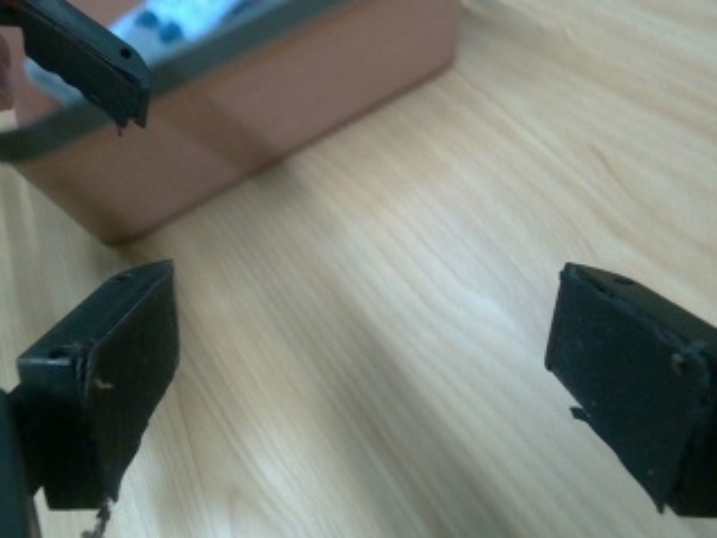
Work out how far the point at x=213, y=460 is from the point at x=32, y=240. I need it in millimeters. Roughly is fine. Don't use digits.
one hundred eighty-five millimetres
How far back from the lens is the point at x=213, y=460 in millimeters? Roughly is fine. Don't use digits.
one hundred ninety-one millimetres
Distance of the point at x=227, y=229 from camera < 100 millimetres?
no
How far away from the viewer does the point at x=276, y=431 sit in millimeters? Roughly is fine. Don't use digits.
one hundred ninety-five millimetres
